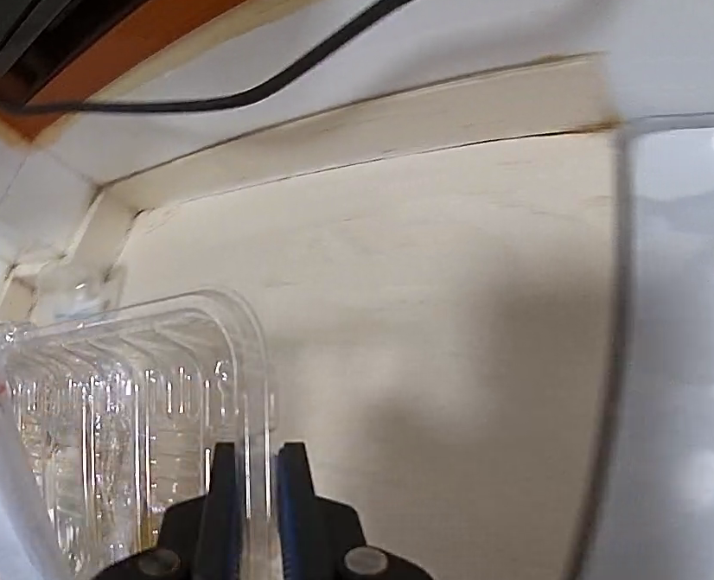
Along the camera's viewing axis, the surface at 451,74 is 22.0cm out.
In this image, the depth of the surface at 41,80 is roughly 28.4cm.
Measured from the camera, the surface at 100,124 is 32.1cm away.
The surface at 223,78 lies at roughly 24.9cm from the camera.
Seen from the camera, the surface at 247,14 lies at a depth of 20.8cm.
The surface at 450,561 sits 16.6cm from the camera.
